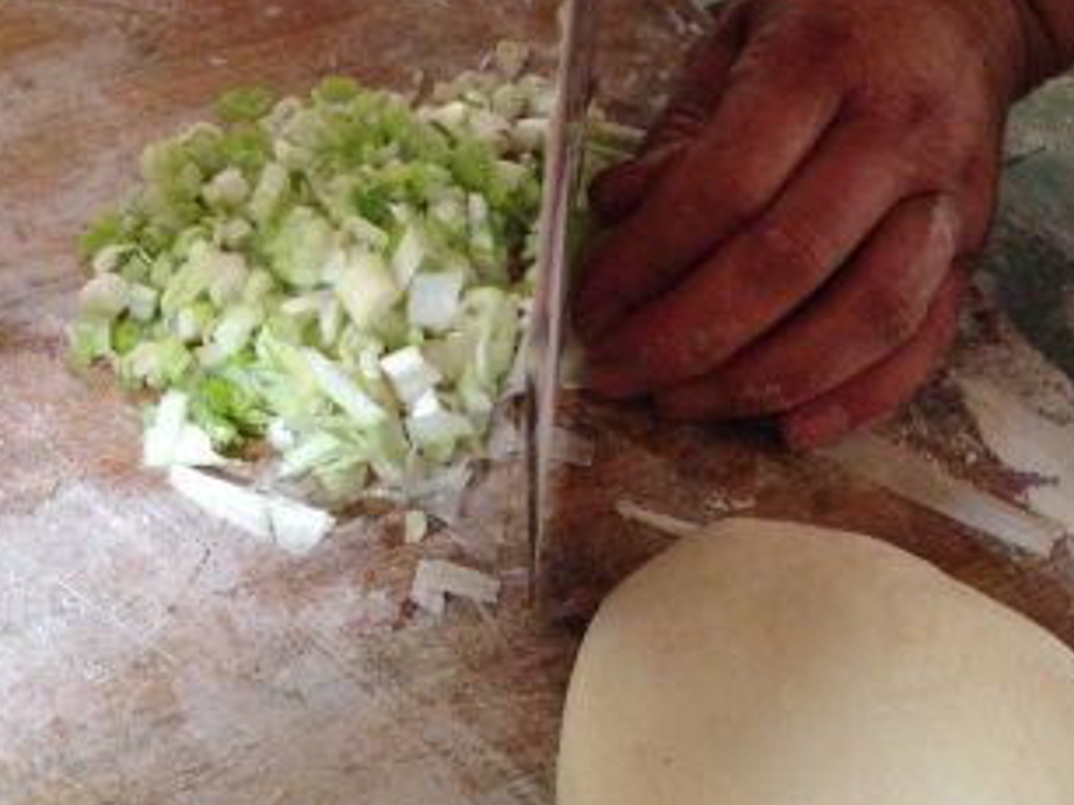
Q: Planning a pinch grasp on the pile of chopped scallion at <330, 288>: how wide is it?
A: 13.5 centimeters
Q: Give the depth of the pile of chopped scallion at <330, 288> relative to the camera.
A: Depth: 68.2 centimeters.
